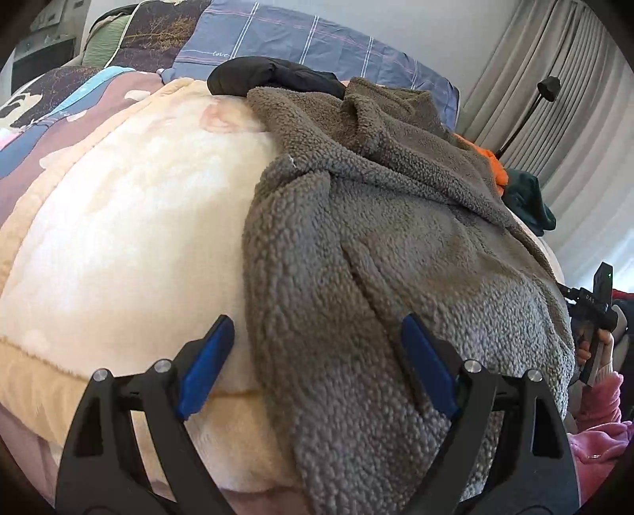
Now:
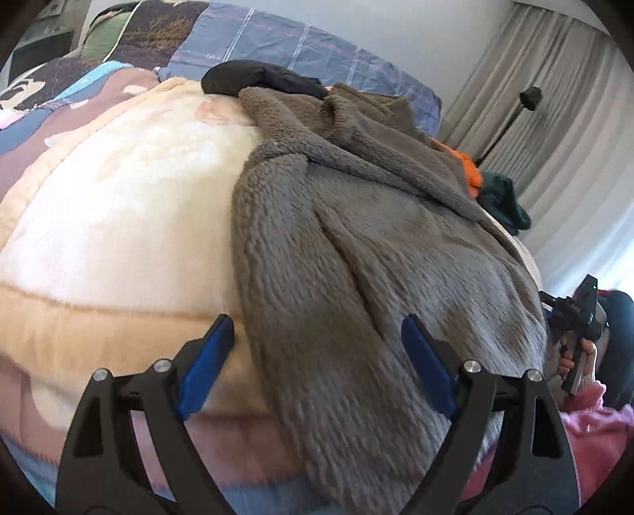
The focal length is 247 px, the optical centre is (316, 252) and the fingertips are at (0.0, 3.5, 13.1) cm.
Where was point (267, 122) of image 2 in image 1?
[280, 130]
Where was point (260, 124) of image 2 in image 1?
[272, 131]
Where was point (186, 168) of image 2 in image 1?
[188, 195]
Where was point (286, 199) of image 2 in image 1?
[308, 235]
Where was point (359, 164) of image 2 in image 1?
[389, 177]
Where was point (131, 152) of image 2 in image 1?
[128, 174]
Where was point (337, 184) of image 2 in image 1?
[365, 203]
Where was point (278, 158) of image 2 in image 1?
[297, 181]
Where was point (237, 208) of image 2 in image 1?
[250, 248]
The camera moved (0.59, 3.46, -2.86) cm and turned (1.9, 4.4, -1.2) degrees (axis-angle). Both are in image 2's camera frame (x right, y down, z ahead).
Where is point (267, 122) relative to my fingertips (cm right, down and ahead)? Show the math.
Same point in image 1: (280, 130)
Lens distortion: too large to triangulate
Depth ≈ 25.9 cm
Right of the camera ≈ -5.8 cm
Down from the camera ≈ -15.4 cm
Offset = (right, down, depth) − fingertips = (-5.8, -15.4, 25.9) − (0.0, 3.5, 13.1) = (-5.8, -18.9, 12.8) cm
Between the fingers? no
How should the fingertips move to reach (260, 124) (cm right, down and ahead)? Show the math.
Same point in image 1: (272, 131)
Lens distortion: too large to triangulate
Depth ≈ 26.8 cm
Right of the camera ≈ -6.8 cm
Down from the camera ≈ -15.6 cm
Offset = (right, down, depth) − fingertips = (-6.8, -15.6, 26.8) − (0.0, 3.5, 13.1) = (-6.8, -19.1, 13.7) cm
Between the fingers? no
